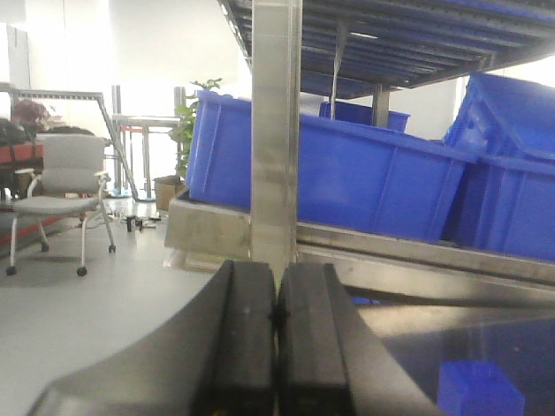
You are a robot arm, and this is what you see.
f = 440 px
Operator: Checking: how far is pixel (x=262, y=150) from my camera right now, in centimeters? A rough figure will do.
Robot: 57 centimeters
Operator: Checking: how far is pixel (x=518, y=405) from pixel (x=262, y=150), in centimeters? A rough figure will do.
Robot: 38 centimeters
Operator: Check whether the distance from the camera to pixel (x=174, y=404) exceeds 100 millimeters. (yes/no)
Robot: No
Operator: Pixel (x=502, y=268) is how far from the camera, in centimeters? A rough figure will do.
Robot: 66 centimeters
